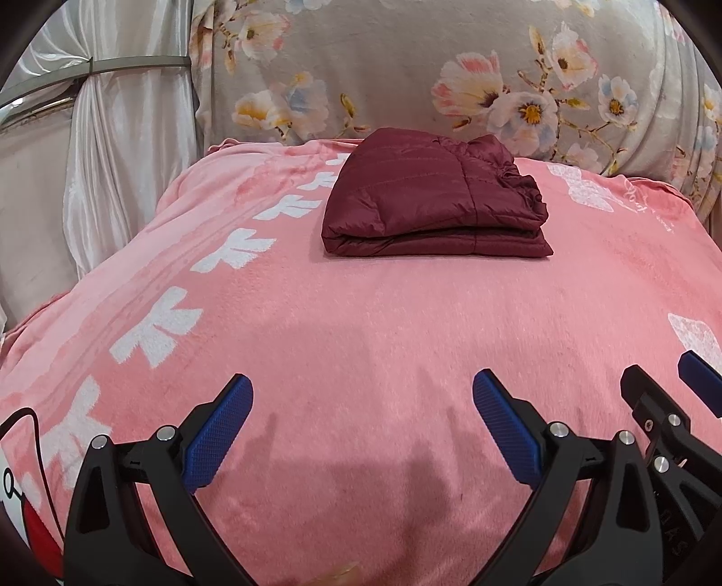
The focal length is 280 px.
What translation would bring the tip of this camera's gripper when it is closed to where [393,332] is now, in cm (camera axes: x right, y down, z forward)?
(2.5, -0.4, 7.6)

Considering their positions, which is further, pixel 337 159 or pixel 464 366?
pixel 337 159

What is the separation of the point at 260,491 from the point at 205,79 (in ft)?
2.916

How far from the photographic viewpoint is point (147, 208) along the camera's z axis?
50.7 cm

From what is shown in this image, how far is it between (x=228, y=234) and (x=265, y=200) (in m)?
0.145

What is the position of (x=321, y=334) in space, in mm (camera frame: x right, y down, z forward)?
(-30, 33, 212)

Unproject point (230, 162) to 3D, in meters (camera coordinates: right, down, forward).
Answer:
(-0.319, -0.320, 0.579)

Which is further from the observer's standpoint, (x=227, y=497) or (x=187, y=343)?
(x=187, y=343)

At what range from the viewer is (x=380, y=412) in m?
0.154

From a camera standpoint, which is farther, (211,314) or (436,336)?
(211,314)

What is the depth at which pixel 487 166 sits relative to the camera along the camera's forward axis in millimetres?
314

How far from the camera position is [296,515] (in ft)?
0.336

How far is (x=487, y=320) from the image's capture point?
0.669 feet

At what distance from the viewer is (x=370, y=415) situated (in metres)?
0.152

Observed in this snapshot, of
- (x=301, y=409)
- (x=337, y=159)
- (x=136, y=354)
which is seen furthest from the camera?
(x=337, y=159)

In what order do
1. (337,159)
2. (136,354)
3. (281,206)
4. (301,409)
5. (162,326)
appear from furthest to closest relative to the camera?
(337,159)
(281,206)
(162,326)
(136,354)
(301,409)

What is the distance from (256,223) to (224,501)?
1.279 feet

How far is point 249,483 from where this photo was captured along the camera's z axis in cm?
11.7

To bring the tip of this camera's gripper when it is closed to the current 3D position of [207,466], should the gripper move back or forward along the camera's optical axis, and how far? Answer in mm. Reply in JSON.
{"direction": "back", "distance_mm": 66}

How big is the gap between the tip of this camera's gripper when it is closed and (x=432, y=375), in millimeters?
65

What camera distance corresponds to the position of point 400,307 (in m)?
0.229

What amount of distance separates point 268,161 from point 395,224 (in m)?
0.461

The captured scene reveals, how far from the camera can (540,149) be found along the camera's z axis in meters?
0.577

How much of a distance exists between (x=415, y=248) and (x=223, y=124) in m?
0.766

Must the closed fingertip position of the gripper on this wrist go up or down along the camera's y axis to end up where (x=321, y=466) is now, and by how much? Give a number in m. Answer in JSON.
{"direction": "down", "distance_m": 0.059}

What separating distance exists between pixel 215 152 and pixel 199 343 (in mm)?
655

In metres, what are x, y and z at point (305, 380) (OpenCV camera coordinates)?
(-0.037, 0.059, 0.177)
